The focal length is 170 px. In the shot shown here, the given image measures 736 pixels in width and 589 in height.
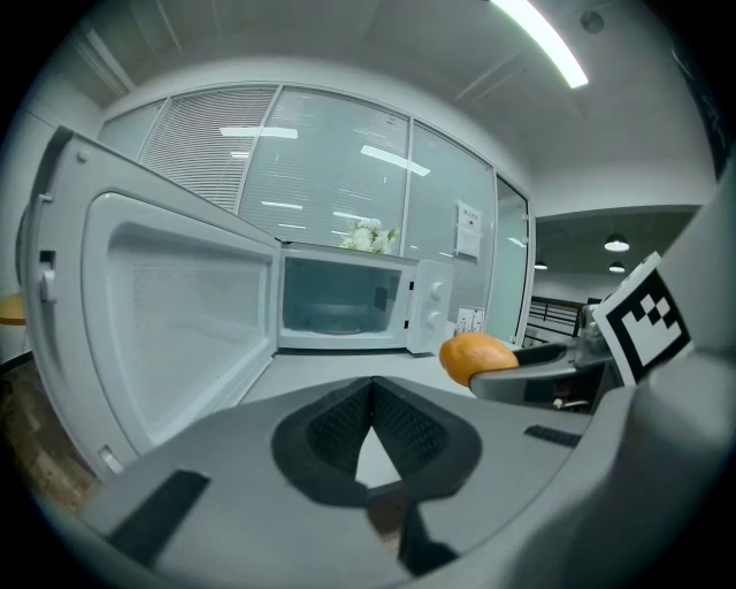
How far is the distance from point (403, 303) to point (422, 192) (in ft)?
3.722

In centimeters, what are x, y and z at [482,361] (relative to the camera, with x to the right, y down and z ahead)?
(11.1, 6.7, 14.6)

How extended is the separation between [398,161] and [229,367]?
4.812ft

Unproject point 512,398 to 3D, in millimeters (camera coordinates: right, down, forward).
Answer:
(115, 84, 103)

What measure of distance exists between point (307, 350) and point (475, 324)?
1.726 ft

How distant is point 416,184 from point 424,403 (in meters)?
1.436

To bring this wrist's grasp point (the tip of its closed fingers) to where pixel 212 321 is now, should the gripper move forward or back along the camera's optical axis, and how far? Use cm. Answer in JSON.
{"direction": "forward", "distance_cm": 4.3}

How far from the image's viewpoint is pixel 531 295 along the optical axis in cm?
187.2

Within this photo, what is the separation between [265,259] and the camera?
27.4cm

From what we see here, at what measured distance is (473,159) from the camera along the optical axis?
4.381 ft

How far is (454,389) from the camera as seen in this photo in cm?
29.6

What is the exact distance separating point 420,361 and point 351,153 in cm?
128.7

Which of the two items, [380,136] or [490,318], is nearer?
[380,136]

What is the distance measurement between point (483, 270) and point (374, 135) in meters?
1.503

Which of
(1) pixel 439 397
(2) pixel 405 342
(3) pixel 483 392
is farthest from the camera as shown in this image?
(2) pixel 405 342

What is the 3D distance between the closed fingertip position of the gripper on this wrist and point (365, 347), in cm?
32.2

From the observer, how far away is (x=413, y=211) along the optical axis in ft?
3.864

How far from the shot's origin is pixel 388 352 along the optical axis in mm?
456

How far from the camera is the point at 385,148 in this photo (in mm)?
1056

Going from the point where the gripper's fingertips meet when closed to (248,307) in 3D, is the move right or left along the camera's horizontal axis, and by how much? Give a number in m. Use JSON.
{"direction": "left", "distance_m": 0.197}

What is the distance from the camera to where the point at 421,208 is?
47.12 inches

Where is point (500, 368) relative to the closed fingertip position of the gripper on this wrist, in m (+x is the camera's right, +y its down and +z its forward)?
(0.117, 0.018, 0.025)

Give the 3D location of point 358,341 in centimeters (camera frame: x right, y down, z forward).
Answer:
(-2.7, 11.6, 41.5)

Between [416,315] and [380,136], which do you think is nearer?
[416,315]

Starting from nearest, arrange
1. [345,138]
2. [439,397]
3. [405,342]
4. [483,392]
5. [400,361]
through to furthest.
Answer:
1. [439,397]
2. [483,392]
3. [400,361]
4. [405,342]
5. [345,138]

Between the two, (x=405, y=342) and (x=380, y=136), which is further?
(x=380, y=136)

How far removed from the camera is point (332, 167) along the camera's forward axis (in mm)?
967
